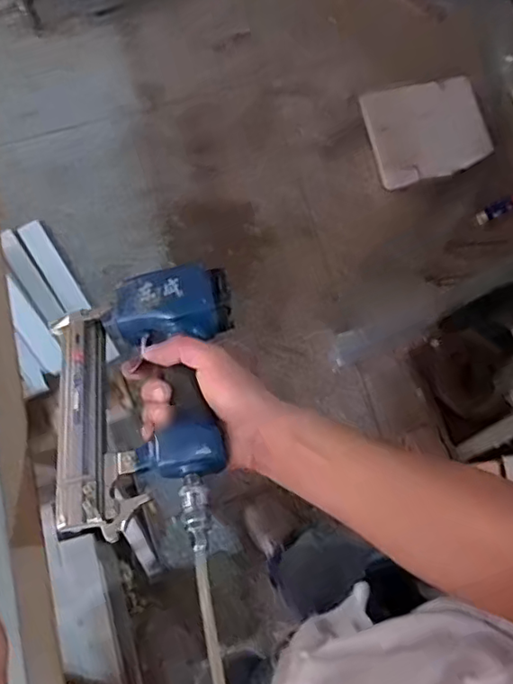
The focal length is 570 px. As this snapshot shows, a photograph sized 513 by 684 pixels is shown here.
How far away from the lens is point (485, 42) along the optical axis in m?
1.652

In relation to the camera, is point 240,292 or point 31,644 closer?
point 31,644

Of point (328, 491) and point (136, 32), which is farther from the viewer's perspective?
point (136, 32)

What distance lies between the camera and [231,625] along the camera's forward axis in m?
1.334

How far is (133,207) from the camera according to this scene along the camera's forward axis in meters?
1.636

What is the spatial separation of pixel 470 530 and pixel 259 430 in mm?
173

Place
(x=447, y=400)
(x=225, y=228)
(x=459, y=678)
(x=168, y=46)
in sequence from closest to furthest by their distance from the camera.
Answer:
1. (x=459, y=678)
2. (x=447, y=400)
3. (x=225, y=228)
4. (x=168, y=46)

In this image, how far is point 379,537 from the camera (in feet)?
1.455

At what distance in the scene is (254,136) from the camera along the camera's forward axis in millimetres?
1704

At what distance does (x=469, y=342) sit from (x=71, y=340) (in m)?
1.209

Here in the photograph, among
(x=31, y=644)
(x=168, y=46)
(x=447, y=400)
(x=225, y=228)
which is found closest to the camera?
(x=31, y=644)

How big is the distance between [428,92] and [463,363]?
0.728m

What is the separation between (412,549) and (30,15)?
1859 millimetres

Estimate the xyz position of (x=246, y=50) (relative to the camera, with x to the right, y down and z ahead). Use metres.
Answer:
(-0.032, -0.869, 1.756)

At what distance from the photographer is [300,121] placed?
1.688m

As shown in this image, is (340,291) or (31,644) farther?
(340,291)

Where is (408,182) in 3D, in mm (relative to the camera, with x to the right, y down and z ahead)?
(411, -432, 1590)

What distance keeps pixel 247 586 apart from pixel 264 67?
1448 mm

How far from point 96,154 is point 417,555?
1532 mm

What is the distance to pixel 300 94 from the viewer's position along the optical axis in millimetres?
1701

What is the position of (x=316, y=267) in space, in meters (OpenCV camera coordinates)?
(0.161, -0.199, 1.567)

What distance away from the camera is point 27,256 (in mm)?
1551

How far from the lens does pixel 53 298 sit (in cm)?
150.9
